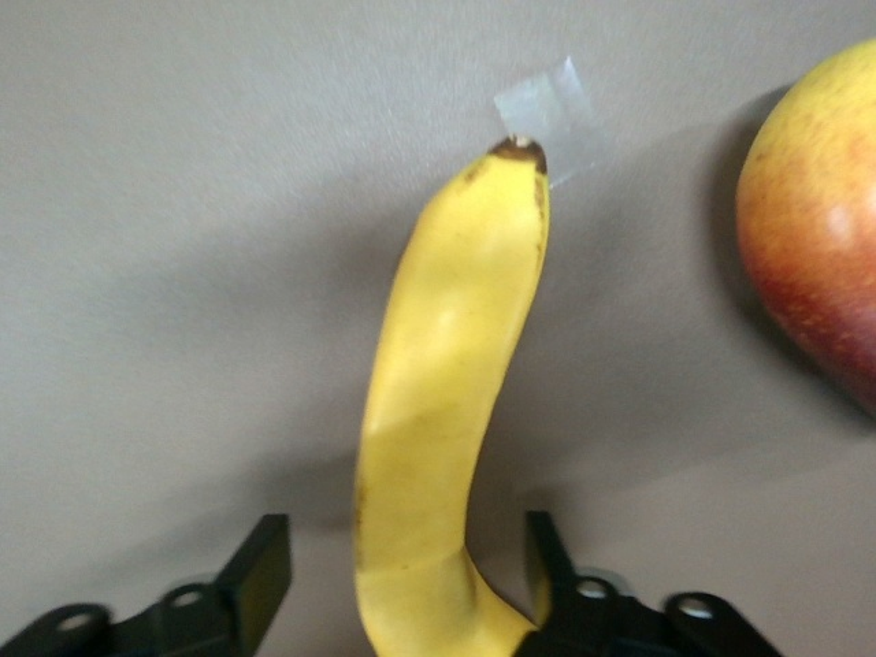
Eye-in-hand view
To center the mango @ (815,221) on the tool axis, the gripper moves ten centimetres to the right and nine centimetres up.
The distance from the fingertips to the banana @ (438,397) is six centimetres.
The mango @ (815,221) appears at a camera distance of twelve centimetres.
